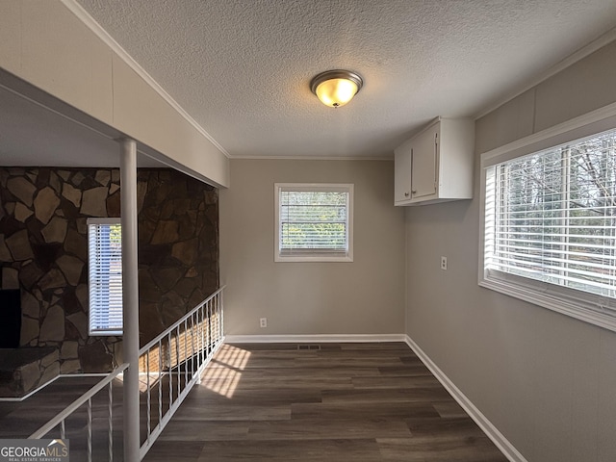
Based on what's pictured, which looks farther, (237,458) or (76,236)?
(76,236)

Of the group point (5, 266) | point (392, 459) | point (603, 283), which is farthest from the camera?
point (5, 266)

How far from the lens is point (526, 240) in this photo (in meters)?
1.67

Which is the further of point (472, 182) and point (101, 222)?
point (101, 222)

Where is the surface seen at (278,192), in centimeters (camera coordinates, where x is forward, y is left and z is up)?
(339, 37, 48)

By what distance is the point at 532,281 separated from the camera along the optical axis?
163 centimetres

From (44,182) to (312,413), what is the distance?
3819 millimetres

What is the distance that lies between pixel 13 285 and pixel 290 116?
146 inches

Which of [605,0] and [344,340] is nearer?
[605,0]

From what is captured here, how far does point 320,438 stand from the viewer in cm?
191

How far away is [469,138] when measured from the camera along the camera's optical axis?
6.84 feet

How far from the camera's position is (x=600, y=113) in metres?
1.20

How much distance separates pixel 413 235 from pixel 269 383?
226 centimetres

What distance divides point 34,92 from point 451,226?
2.71 meters

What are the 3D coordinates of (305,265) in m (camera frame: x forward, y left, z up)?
(3.42, 0.03, -0.44)

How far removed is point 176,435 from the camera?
1.94 m

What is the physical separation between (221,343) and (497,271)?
3.01 meters

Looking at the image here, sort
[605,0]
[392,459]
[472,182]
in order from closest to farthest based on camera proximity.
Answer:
[605,0] → [392,459] → [472,182]

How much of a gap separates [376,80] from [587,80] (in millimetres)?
974

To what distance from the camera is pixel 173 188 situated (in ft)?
10.5

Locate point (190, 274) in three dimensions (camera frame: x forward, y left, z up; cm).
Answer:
(325, 143, -53)

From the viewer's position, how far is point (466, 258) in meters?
2.20

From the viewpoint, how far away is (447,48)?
124 cm
